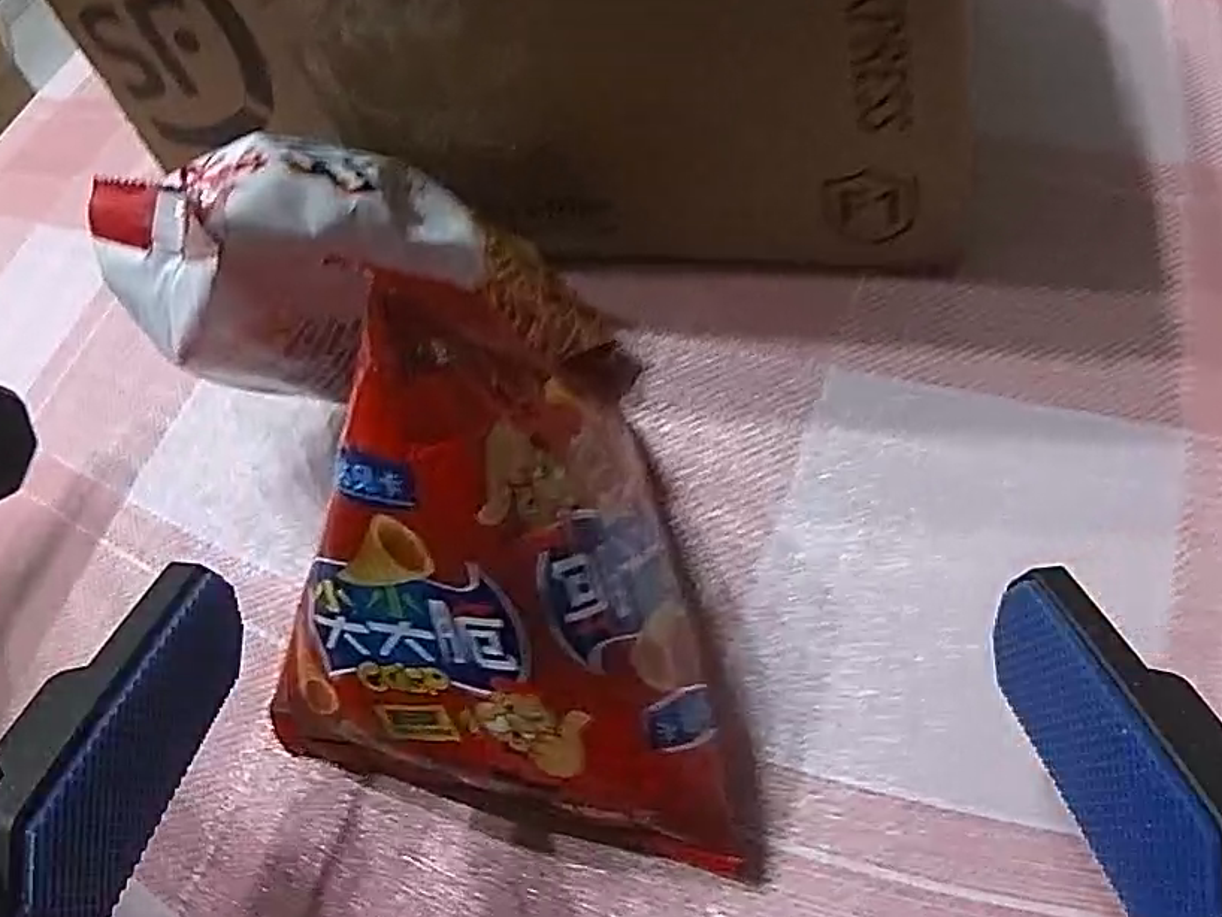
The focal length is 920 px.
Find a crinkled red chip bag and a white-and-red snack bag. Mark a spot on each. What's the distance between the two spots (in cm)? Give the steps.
Crinkled red chip bag: at (496, 633), depth ≈ 14.4 cm
White-and-red snack bag: at (247, 256), depth ≈ 16.1 cm
Difference in the image plane ≈ 8.0 cm
Depth difference = 16.1 - 14.4 = 1.7 cm
Distance = √(difference in the image plane² + depth difference²) = √(8.0² + 1.7²) = 8.2 cm
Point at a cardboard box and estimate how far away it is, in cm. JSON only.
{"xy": [662, 33], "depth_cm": 18.0}
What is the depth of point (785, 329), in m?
0.222
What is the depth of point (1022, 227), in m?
0.223
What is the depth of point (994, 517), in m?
0.178
